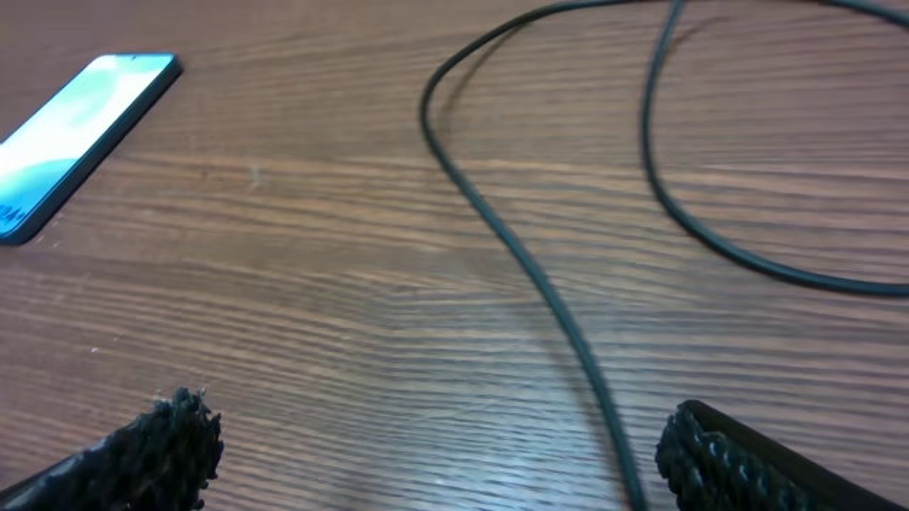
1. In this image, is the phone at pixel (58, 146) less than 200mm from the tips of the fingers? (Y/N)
N
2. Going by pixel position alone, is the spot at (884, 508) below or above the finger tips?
below
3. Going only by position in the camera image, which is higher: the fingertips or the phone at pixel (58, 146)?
the phone at pixel (58, 146)
